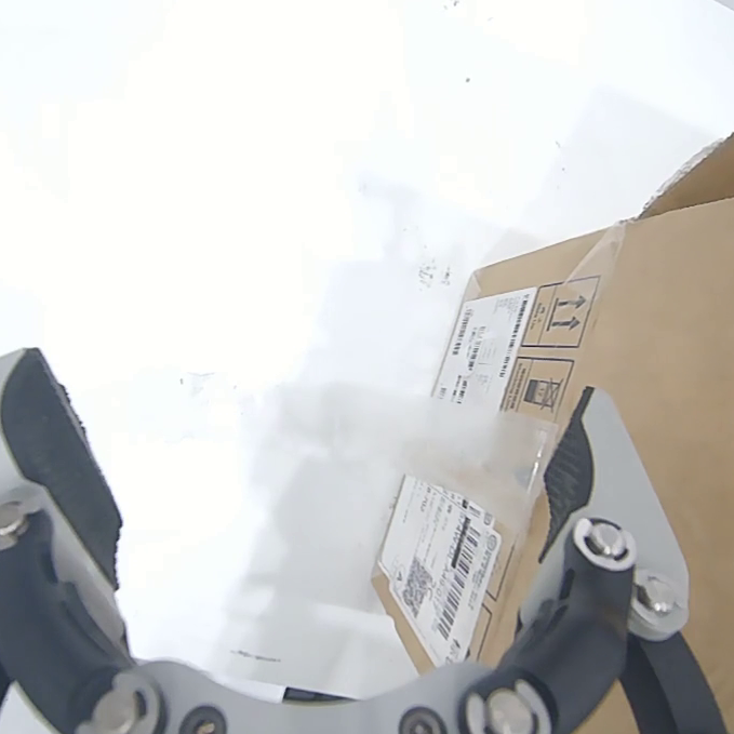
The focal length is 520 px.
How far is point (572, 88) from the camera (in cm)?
36.7
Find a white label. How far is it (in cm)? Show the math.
Position in the image: (439, 551)
Opposite edges: (415, 632), (456, 495)
Apparent span = √((456 − 415)² + (632 − 495)²) = 143 px
Physical span ≈ 7.6 cm
Distance = focal length × physical span ÷ apparent span = 520 × 7.6 ÷ 143 = 27.6 cm
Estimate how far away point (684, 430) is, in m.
0.154
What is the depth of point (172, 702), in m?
0.062
